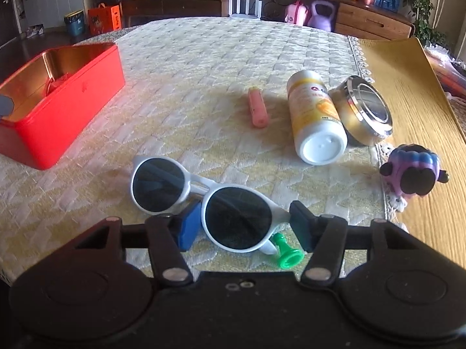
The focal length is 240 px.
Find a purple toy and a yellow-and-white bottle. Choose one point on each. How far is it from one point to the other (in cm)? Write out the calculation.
Purple toy: pixel (412, 171), depth ≈ 15.9 cm
Yellow-and-white bottle: pixel (318, 131), depth ≈ 18.3 cm
Gap across the image ≈ 8.1 cm
Depth gap = 18.3 - 15.9 = 2.4 cm
Total distance = √(gap across the image² + depth gap²) = √(8.1² + 2.4²) = 8.4 cm
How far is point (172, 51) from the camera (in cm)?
38.9
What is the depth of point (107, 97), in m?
0.267
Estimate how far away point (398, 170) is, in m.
0.172
